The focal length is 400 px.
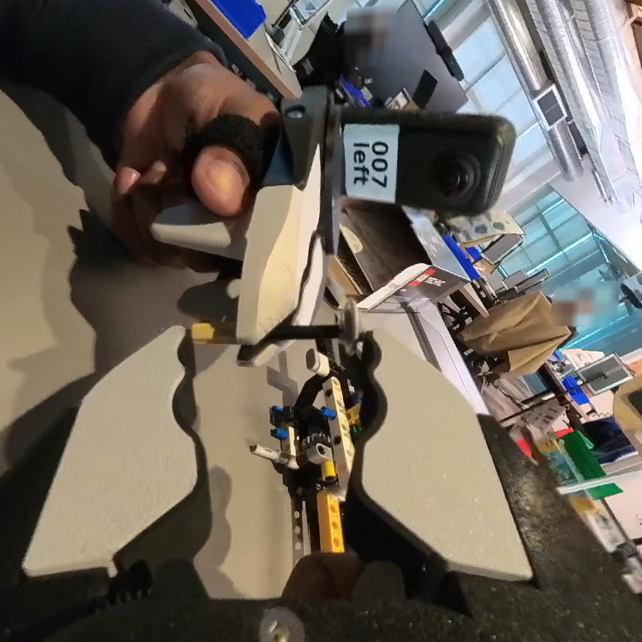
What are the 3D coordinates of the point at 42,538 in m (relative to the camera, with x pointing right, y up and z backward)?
(-0.045, -0.035, -0.056)

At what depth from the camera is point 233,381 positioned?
0.753ft

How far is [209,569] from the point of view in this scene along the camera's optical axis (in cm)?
14.9

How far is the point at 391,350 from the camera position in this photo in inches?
4.58

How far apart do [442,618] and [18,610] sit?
0.188ft

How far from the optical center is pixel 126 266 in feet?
0.708

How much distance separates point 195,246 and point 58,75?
0.144 metres

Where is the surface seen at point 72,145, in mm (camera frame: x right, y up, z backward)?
(-155, 107, -242)

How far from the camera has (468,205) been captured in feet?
0.712

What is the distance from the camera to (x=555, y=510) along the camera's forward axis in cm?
7.3

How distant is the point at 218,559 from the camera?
0.508 ft

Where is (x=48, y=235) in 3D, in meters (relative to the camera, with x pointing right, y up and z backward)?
(-0.135, 0.041, -0.187)

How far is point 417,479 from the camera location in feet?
0.247

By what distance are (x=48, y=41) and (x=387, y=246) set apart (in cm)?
41.1

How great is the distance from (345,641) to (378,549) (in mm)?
24

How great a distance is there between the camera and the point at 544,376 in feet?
13.901

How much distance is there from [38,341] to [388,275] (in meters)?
0.424
